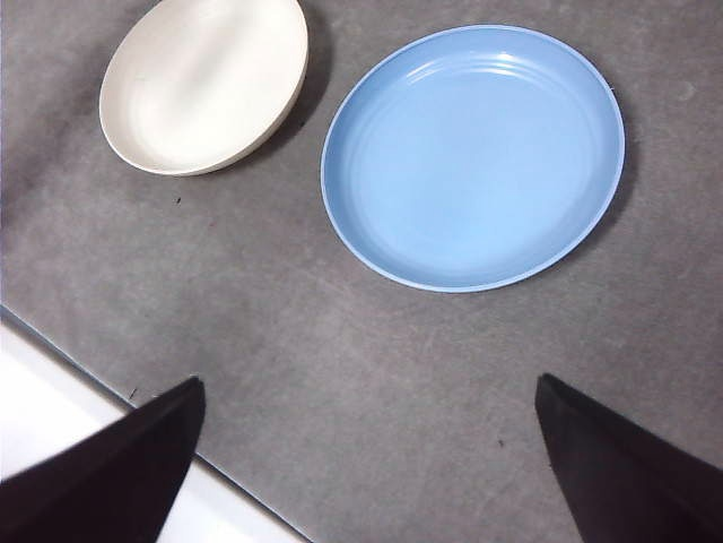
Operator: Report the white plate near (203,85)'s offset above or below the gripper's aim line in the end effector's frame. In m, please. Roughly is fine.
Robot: 0.06 up
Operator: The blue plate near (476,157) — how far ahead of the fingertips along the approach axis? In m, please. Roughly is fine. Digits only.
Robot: 0.26
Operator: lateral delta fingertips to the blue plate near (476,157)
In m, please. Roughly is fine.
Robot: 0.07 to the right
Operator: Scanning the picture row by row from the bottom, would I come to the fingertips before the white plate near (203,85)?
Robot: yes
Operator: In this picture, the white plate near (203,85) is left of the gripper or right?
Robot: left
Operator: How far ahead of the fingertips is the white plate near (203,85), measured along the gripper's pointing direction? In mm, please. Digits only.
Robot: 379
